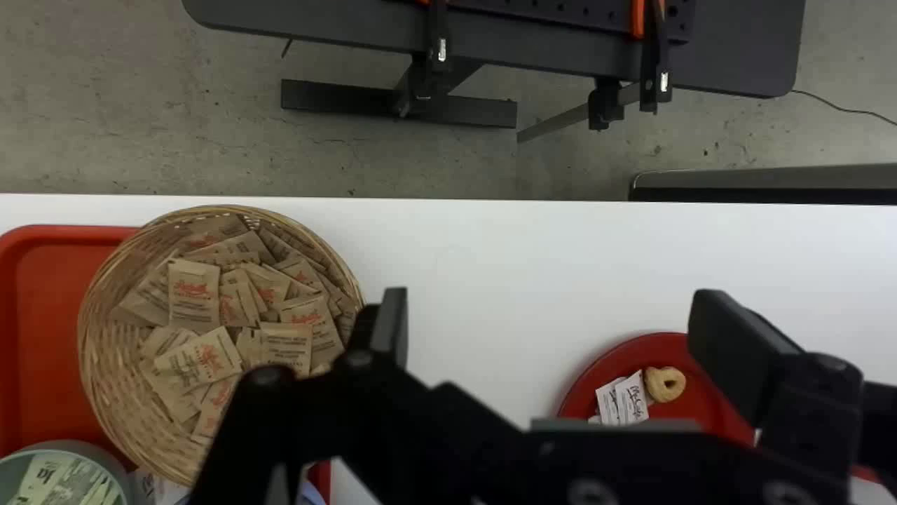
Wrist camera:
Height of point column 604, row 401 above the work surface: 2.3 cm
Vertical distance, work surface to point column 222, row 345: 4.9 cm
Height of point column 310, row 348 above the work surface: 5.7 cm
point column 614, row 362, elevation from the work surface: 2.1 cm
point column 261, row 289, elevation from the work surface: 5.2 cm
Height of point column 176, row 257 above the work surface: 5.3 cm
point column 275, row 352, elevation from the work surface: 5.3 cm
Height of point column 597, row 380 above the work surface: 2.2 cm
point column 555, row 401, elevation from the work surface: 0.0 cm
